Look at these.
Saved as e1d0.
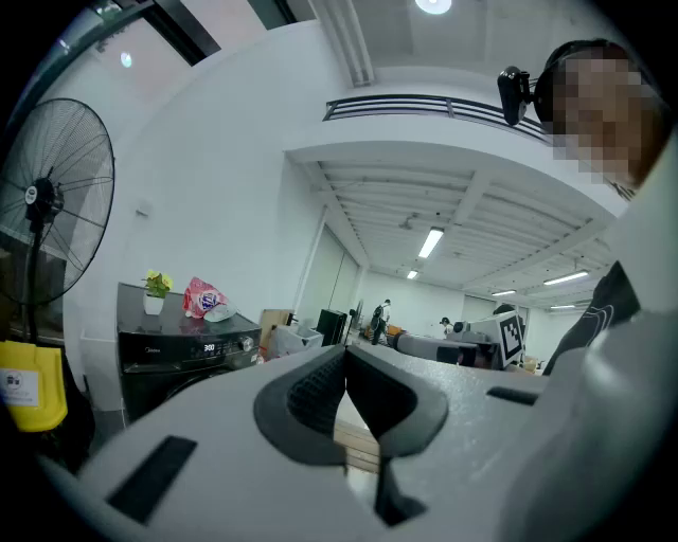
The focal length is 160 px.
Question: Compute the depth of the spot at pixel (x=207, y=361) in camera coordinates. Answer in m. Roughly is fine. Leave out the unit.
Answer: 0.4

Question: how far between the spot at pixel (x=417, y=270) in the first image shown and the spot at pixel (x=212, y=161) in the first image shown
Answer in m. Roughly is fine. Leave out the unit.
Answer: 5.3

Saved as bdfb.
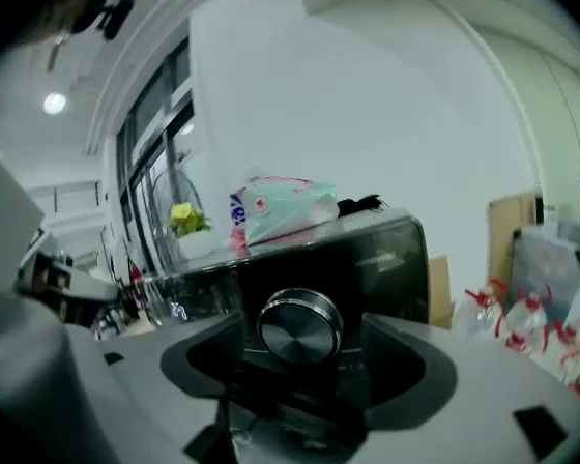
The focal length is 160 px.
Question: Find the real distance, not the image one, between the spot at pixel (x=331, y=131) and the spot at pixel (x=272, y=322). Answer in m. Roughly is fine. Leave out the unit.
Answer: 0.9

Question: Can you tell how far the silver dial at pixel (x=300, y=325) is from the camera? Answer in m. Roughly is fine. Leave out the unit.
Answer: 0.1

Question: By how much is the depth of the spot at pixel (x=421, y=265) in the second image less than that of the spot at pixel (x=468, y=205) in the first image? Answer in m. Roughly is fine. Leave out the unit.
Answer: 1.5

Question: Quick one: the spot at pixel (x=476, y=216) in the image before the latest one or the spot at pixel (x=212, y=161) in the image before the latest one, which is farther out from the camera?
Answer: spot at pixel (x=476, y=216) in the image before the latest one

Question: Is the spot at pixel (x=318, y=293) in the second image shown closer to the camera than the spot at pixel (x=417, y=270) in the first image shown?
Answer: yes

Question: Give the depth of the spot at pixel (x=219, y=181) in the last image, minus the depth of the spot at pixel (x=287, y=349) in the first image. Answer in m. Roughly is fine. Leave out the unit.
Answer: -0.6

